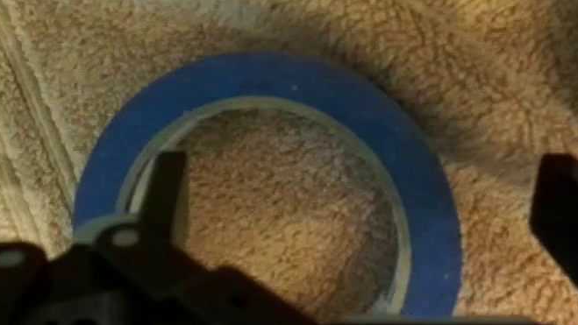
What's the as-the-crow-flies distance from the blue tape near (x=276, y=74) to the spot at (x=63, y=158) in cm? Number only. 8.3
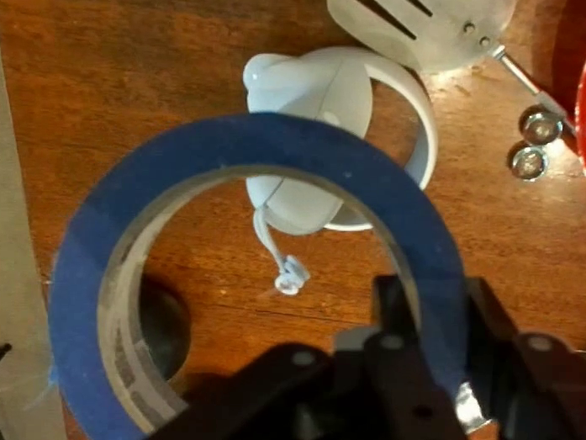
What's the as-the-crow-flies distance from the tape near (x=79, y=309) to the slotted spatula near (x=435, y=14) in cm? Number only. 21.2
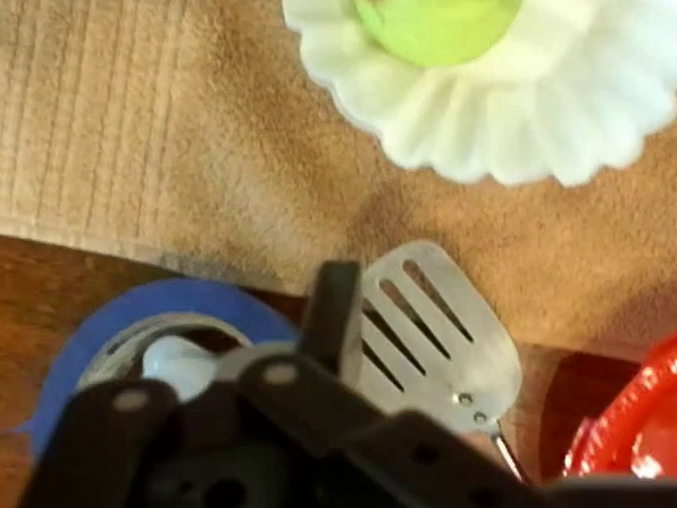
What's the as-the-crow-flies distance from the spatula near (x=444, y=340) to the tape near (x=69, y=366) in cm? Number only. 14.5
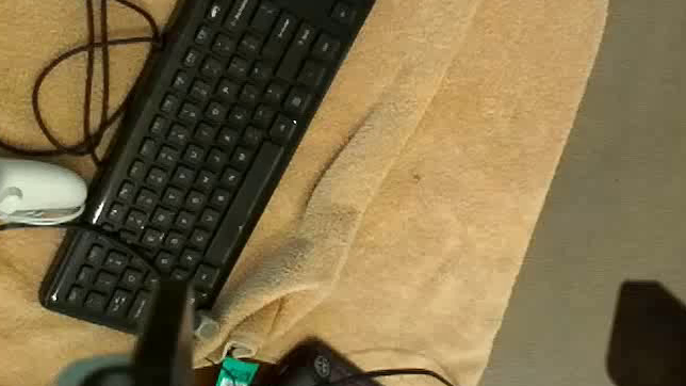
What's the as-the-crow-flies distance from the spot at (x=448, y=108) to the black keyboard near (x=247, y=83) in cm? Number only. 19.7
